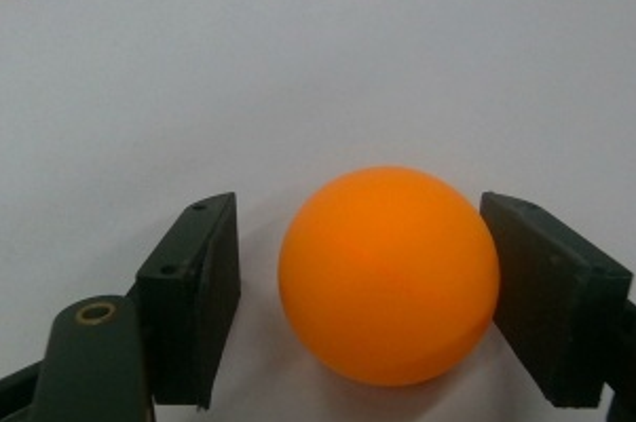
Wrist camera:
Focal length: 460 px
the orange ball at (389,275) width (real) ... 3.7 cm.
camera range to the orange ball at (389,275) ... 7.3 cm.
